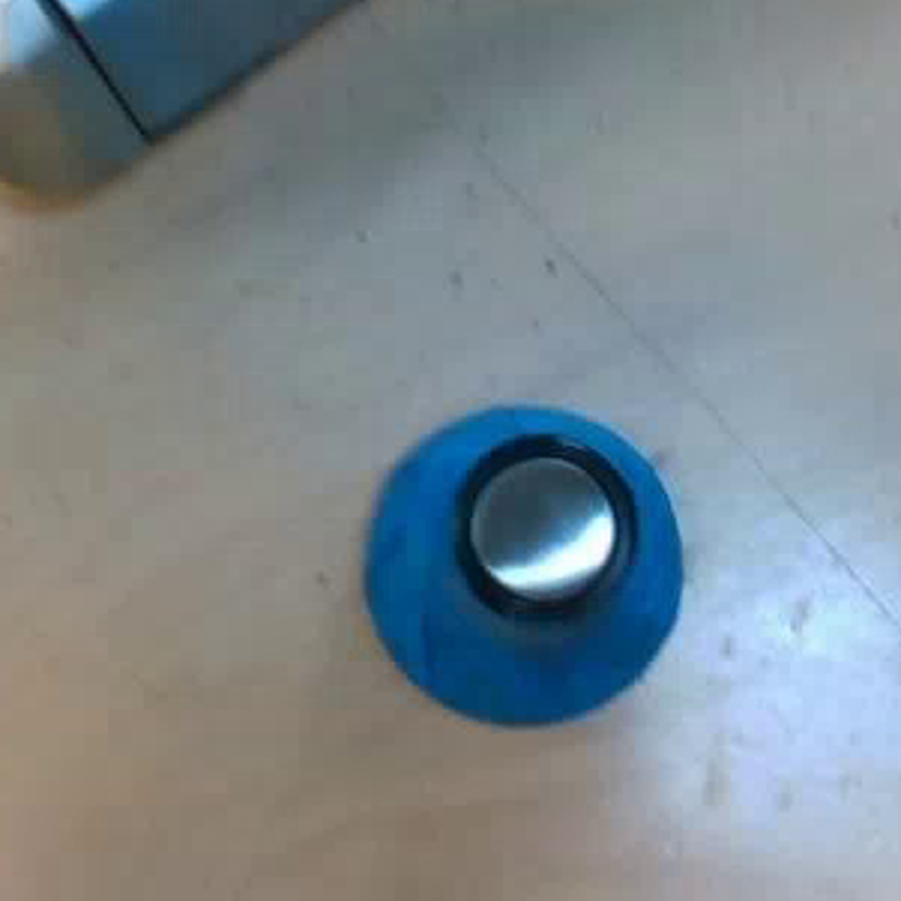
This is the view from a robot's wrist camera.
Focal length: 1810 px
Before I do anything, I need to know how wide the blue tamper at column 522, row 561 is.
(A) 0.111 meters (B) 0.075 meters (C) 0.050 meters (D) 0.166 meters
C
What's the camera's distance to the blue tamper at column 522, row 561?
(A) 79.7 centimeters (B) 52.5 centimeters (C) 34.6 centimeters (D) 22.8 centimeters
D
